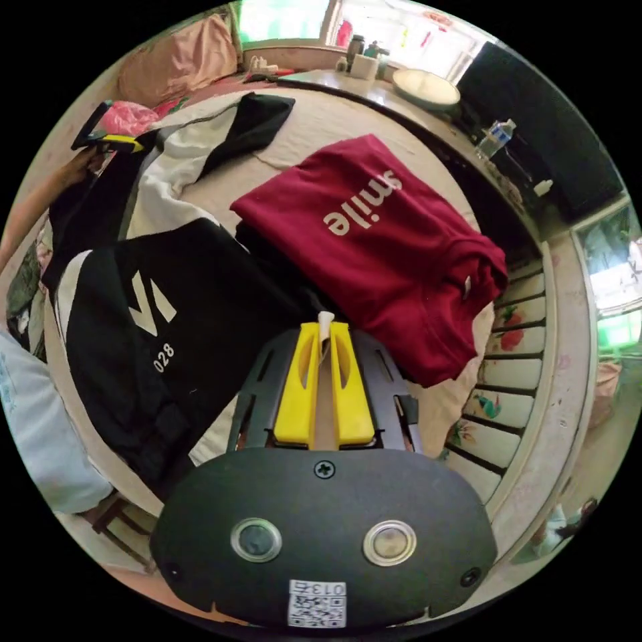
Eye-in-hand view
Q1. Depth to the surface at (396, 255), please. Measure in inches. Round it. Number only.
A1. 8

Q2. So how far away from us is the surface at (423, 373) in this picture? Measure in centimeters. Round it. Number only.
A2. 18

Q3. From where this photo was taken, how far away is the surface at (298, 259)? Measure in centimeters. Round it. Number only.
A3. 19

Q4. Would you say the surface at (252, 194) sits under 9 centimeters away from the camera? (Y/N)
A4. N

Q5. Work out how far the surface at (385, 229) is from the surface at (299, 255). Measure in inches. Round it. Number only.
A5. 4

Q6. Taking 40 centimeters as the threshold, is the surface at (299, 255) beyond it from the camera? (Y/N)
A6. N

